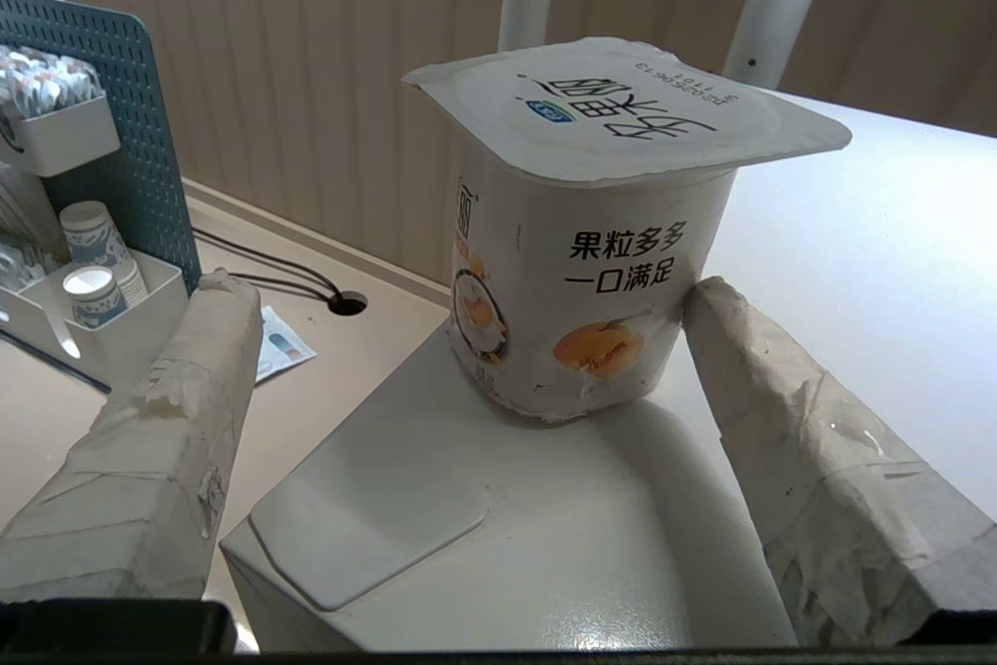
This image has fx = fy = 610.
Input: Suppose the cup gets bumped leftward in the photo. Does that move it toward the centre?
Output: No.
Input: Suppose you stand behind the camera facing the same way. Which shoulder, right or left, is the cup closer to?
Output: Left.
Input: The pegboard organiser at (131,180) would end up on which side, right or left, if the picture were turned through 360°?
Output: Left.
